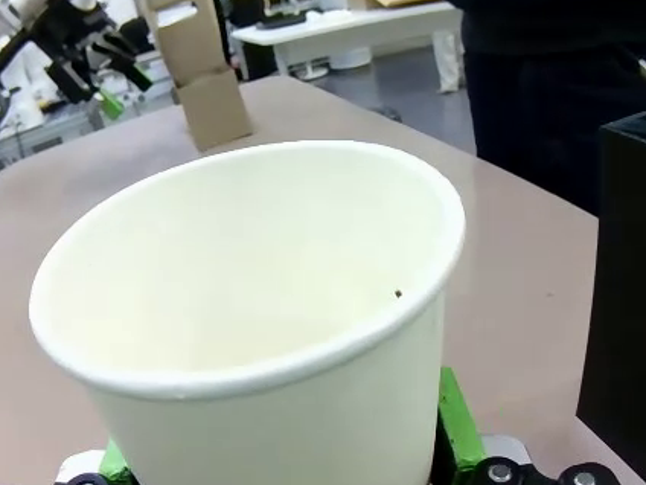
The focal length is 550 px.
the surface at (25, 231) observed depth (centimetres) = 62
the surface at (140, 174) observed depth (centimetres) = 70
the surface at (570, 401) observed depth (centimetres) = 25
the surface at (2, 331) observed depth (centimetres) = 42
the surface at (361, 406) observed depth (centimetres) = 8
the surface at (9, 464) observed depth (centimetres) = 27
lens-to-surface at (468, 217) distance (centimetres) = 43
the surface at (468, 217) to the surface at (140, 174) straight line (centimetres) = 45
